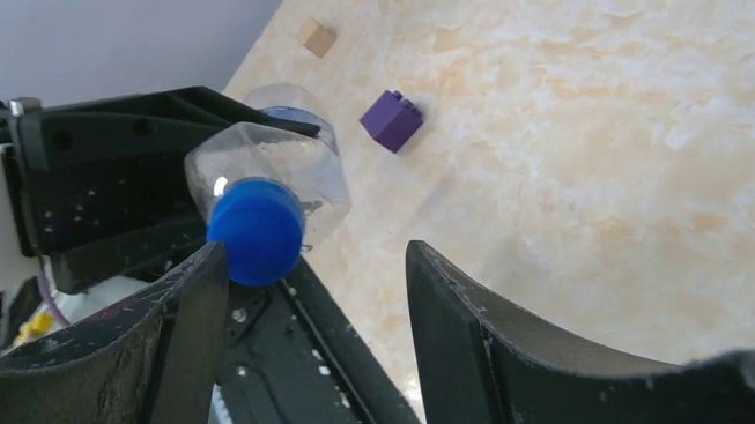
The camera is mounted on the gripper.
(1) In standard pixel coordinates, does the blue cap at (x=257, y=216) have a larger x-coordinate than the purple cube at (x=393, y=118)?
Solution: no
(2) Were the purple cube at (x=393, y=118) swapped with the blue cap at (x=257, y=216), would the purple cube at (x=393, y=118) move toward the left side of the frame?
Solution: yes
